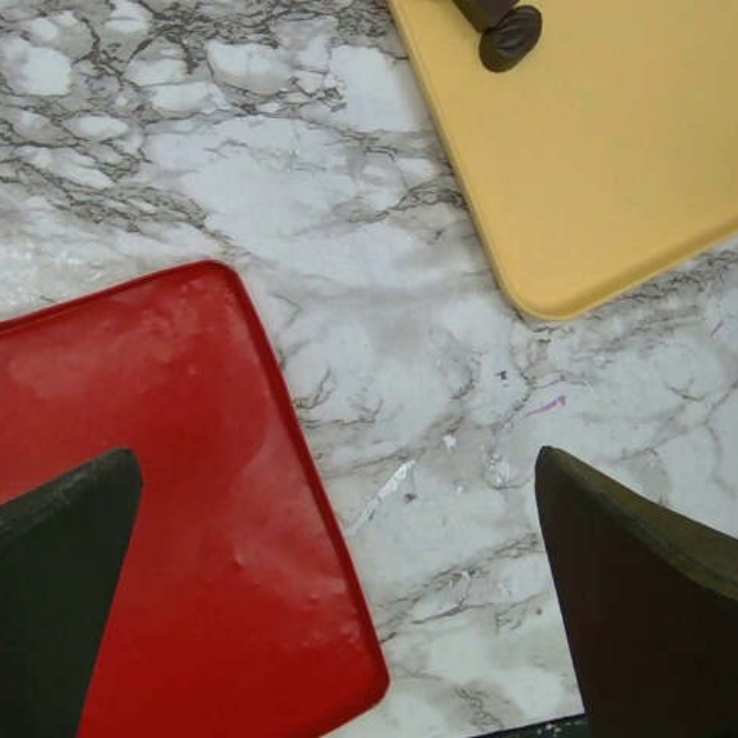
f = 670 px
If air were blown at the tray seen at (631, 146) from the photo's middle outward, which way would the tray seen at (631, 146) be pushed, left or right? Answer: Right.
Suppose a robot must pull the marble, not push it, so it lines up with the image centre. Which side of the marble should the gripper hold, right or left? Answer: Right.
